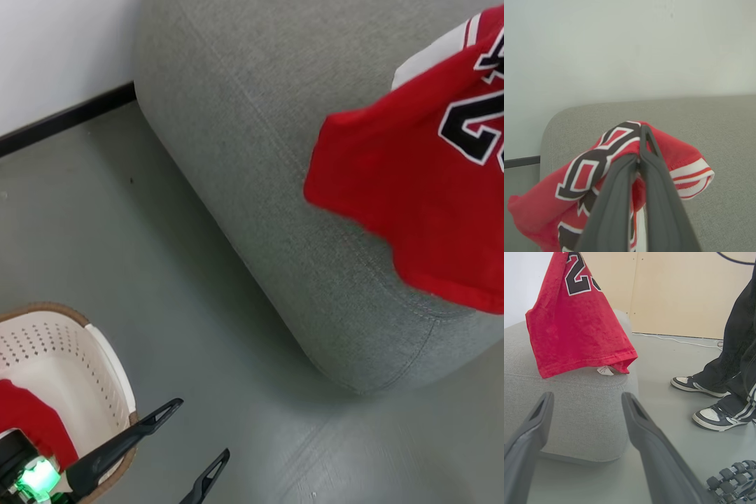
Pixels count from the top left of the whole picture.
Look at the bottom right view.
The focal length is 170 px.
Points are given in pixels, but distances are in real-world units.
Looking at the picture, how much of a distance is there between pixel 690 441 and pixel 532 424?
756 millimetres

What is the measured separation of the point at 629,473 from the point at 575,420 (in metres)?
0.30

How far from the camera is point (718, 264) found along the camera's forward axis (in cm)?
182.4

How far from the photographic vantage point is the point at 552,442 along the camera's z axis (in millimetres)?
405

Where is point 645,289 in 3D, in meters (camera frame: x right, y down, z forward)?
(0.155, -0.918, 1.843)

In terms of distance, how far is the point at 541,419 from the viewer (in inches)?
2.93

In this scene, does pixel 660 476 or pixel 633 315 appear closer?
pixel 660 476

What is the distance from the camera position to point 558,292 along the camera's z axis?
27.8 cm

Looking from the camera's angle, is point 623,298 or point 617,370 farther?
point 623,298

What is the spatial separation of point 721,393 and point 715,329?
1.40 metres

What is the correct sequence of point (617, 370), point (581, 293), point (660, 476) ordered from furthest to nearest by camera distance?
point (617, 370) → point (581, 293) → point (660, 476)

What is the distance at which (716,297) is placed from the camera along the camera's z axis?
2.00m

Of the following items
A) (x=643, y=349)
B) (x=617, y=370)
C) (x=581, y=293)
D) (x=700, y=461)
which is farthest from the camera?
(x=643, y=349)

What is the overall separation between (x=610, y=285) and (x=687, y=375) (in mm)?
1182

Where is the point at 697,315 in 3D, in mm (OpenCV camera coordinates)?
(725, -691, 2081)

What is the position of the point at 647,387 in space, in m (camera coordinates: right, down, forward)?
(0.098, 0.056, 1.068)

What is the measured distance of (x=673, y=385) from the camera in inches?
44.54

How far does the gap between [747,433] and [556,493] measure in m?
0.80

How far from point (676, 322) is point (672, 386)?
1.22 metres

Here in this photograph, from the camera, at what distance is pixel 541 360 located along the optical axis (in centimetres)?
31.0

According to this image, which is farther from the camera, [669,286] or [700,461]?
[669,286]

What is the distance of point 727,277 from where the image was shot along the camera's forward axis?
1.90 m

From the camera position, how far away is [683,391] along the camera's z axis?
108.9 centimetres
